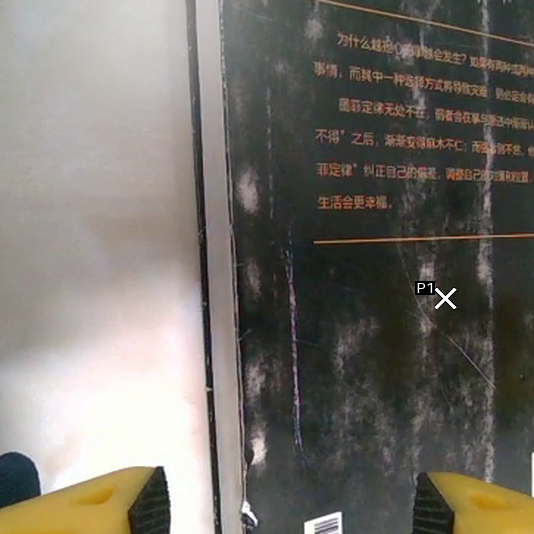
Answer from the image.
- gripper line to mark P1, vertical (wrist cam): 0.5 cm up
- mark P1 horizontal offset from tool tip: 3.9 cm right
